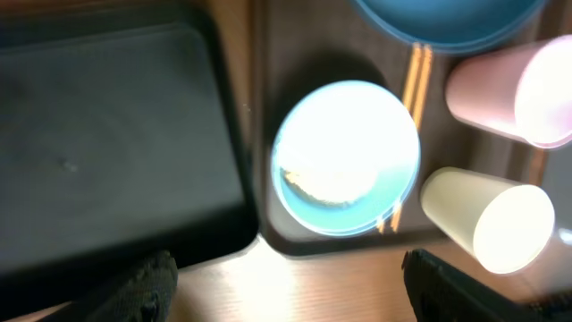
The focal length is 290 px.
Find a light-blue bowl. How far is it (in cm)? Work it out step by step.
Location: (352, 106)
Opposite edges: (291, 216), (398, 100)
Size in the image = √((398 - 291)² + (216 - 100)²) = 158 px
Real size ≈ 12.3 cm
Distance = focal length · real size / size in the image = 290 · 12.3 / 158 = 22.6 cm
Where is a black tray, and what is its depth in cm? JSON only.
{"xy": [126, 186], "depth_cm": 23.7}
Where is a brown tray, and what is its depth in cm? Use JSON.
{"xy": [318, 47], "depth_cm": 24.5}
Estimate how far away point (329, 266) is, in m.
0.31
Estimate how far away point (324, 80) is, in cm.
25.3
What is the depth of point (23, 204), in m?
0.22
